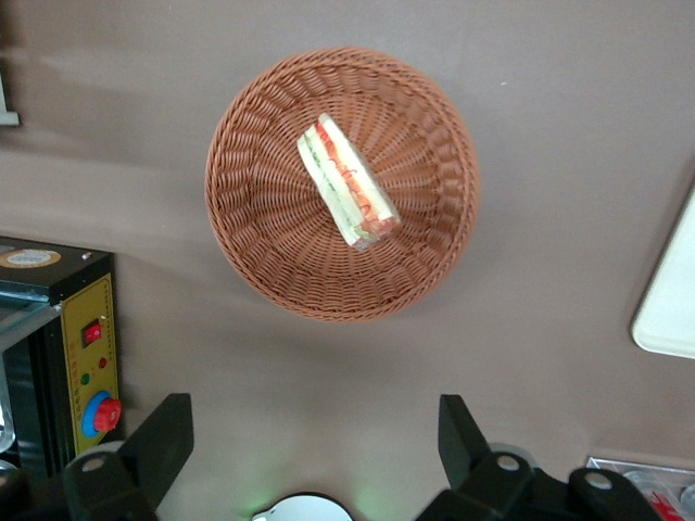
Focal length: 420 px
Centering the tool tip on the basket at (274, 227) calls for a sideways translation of 3 inches to the left.
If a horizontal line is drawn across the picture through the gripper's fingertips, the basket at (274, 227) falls above it.
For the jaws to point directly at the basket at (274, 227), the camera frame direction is up.
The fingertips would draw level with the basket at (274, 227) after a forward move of 14 inches.
